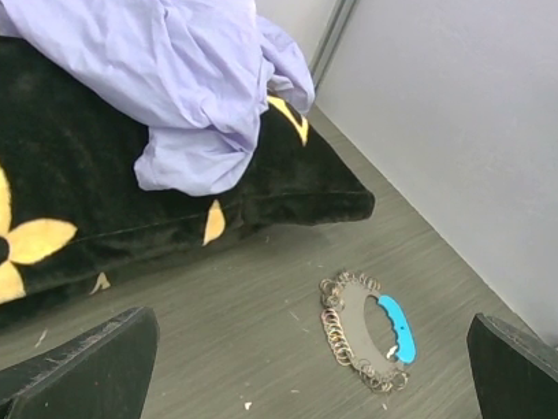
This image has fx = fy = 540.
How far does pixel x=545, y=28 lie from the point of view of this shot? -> 0.81 m
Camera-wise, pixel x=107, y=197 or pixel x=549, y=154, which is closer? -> Pixel x=107, y=197
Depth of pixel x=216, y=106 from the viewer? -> 0.55 m
